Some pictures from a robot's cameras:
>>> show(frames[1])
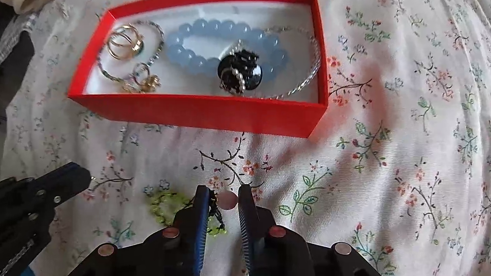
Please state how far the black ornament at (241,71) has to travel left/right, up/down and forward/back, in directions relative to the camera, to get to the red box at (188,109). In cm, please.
left by 3.0, down by 1.7, forward by 2.0
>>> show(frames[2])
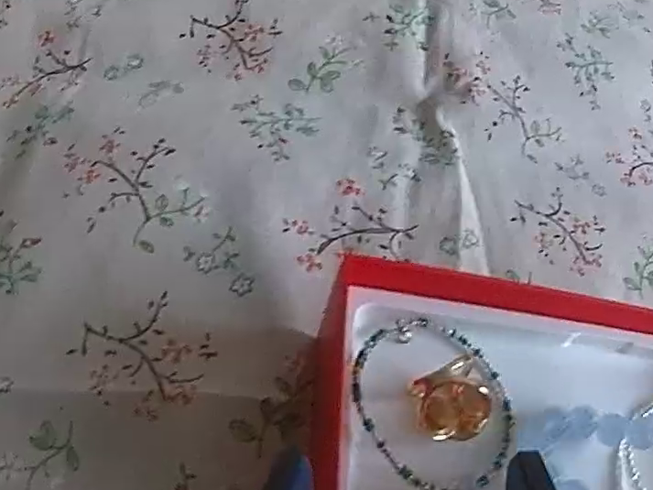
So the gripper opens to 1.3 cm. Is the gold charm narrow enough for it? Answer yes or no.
no
